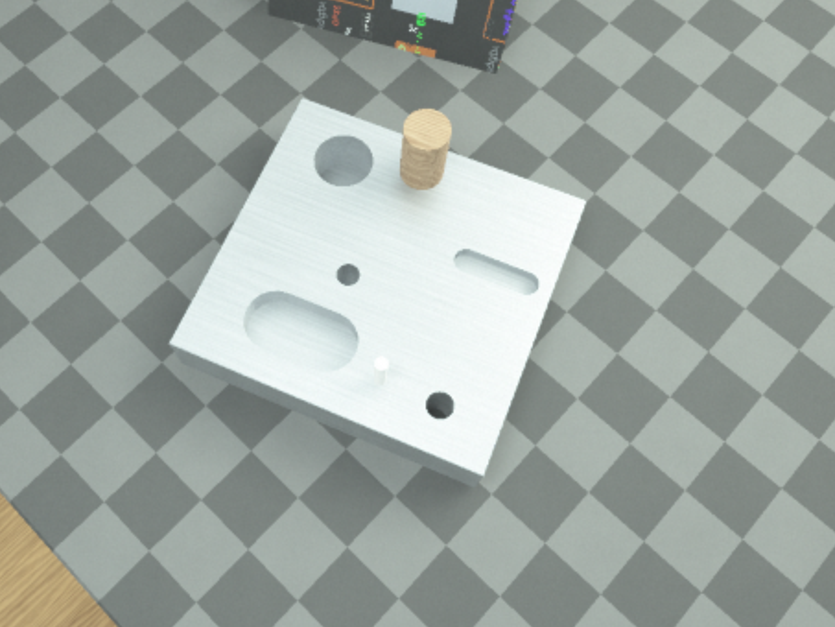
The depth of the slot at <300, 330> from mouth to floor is 14 mm.
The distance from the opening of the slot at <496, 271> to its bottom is 7 mm.
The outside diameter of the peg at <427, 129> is 25 mm.
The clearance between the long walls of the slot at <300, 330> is 33 mm.
